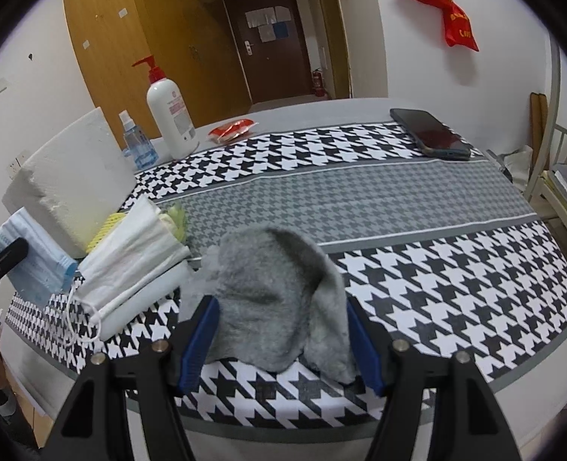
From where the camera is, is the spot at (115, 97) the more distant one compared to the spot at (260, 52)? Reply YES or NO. NO
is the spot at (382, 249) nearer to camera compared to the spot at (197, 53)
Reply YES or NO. YES
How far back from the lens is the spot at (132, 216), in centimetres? Roughly 16.7 cm
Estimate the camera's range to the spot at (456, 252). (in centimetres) Roughly 13.9 cm
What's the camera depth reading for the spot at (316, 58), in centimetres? Roughly 282.7 cm
